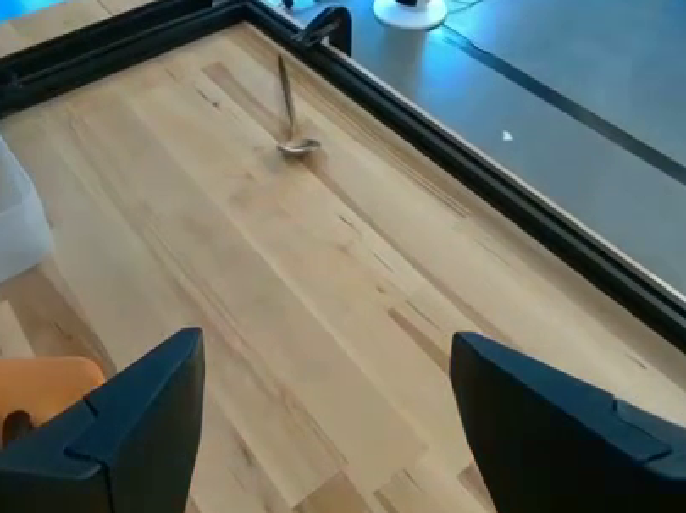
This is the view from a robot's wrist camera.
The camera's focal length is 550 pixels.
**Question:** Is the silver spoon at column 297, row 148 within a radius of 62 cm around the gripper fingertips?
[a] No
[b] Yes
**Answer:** [b] Yes

